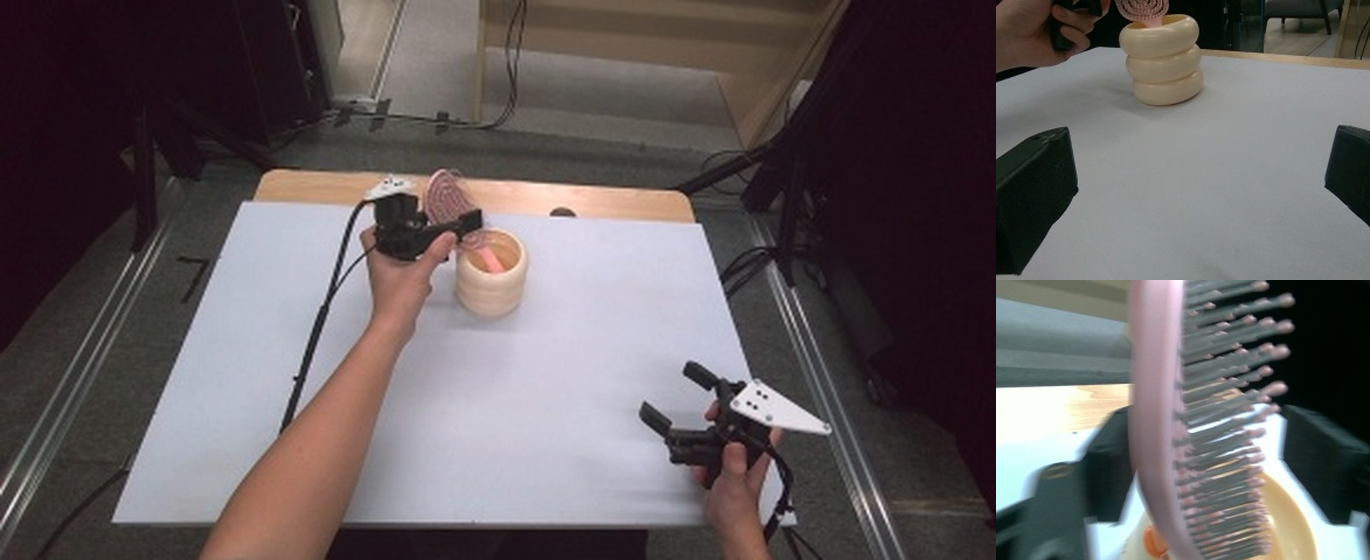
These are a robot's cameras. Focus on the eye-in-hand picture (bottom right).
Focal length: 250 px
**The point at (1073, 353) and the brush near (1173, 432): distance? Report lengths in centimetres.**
178.3 cm

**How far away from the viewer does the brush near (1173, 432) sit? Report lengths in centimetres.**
6.4 cm

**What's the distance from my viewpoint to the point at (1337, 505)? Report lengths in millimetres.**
77 mm

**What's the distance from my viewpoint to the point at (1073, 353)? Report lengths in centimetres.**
164.2 cm

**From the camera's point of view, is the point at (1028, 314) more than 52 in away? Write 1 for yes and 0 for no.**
1

